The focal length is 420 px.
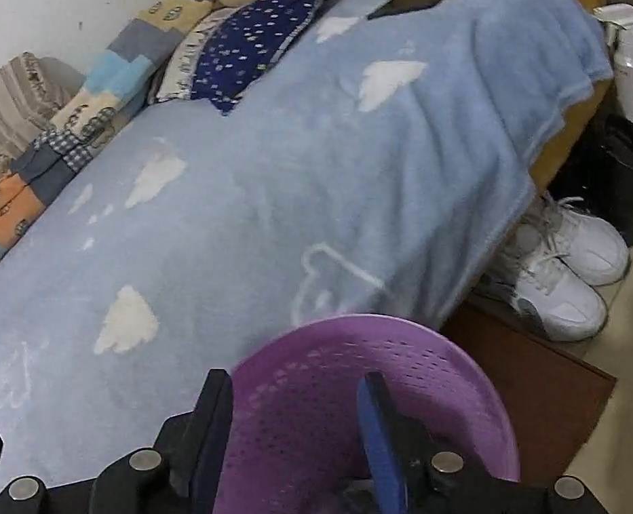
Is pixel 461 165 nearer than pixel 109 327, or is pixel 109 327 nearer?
pixel 461 165

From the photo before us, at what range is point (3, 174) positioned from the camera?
0.98 meters

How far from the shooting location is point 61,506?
0.198 ft

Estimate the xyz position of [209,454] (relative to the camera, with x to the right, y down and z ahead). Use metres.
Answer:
(-0.024, 0.044, 0.084)

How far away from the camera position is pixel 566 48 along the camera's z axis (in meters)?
0.38

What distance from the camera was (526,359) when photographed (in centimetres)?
44.9

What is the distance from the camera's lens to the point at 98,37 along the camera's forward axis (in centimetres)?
114.6

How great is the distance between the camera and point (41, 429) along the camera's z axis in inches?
13.70

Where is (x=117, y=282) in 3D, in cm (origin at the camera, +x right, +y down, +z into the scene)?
(-23.4, 2.9, 45.1)

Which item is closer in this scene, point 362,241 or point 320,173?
point 362,241

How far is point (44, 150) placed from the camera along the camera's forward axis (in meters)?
0.88

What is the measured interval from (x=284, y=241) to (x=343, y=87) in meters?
0.23

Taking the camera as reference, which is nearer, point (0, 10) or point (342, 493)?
point (342, 493)

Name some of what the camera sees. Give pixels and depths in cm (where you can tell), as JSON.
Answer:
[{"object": "spray bottle", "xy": [629, 60]}, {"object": "purple perforated basket", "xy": [463, 414]}, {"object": "brown wooden block", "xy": [538, 387], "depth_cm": 42.0}]

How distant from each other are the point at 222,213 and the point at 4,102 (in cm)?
106.4

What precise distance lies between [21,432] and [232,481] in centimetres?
29.4

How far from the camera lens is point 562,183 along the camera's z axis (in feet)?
1.76

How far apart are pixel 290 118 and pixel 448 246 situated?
0.849 feet
